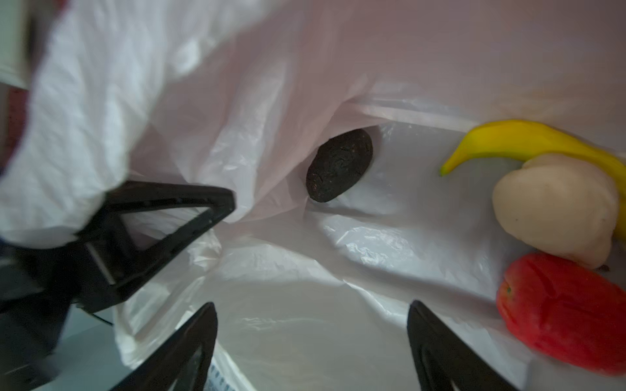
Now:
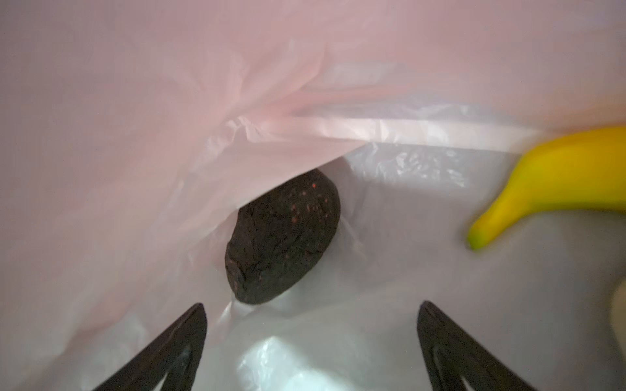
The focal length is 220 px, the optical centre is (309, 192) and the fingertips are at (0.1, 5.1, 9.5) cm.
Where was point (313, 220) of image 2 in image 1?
[362, 153]
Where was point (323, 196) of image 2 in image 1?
[367, 142]
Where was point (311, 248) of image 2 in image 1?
[358, 169]
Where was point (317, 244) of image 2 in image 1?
[360, 167]
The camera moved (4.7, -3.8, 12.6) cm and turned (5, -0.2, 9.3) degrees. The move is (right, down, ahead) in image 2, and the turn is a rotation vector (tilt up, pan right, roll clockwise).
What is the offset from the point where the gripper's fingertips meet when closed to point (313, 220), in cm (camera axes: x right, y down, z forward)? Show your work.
Match in image 1: (362, 153)
Lens distortion: small, but non-square pixels can throw off triangulation
Estimated depth ≈ 13.8 cm
Right of the camera = (x - centre x) * depth / focal length = (313 - 309) * 13.8 / 220 = 0.3 cm
Down from the camera = (y - centre y) * depth / focal length = (220 - 192) * 13.8 / 220 = 1.8 cm
From the fingertips = (right, down, depth) - fingertips = (0.3, 1.8, 13.8) - (0.1, 5.1, 9.5) = (0.2, -3.3, 4.3) cm
Would the fingertips close on that exact spot? no
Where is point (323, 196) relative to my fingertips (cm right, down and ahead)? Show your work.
Match in image 1: (367, 142)
Lens distortion: small, but non-square pixels can throw off triangulation
Estimated depth ≈ 14.0 cm
Right of the camera = (x - centre x) * depth / focal length = (323 - 309) * 14.0 / 220 = 0.9 cm
Down from the camera = (y - centre y) * depth / focal length = (196 - 192) * 14.0 / 220 = 0.3 cm
From the fingertips = (right, down, depth) - fingertips = (0.9, 0.3, 14.0) - (0.1, 5.1, 9.5) = (0.8, -4.8, 4.5) cm
Would the fingertips close on that exact spot? no
